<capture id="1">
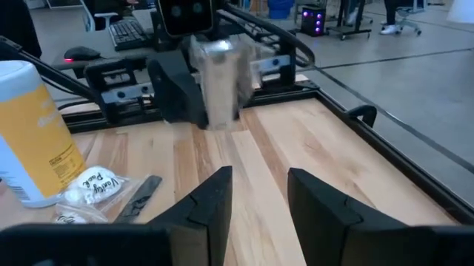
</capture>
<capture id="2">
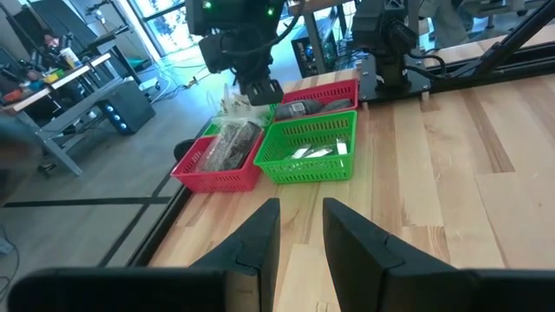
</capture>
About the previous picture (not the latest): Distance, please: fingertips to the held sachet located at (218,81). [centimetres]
4.6
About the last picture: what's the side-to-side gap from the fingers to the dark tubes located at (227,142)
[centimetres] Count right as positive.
-10.6
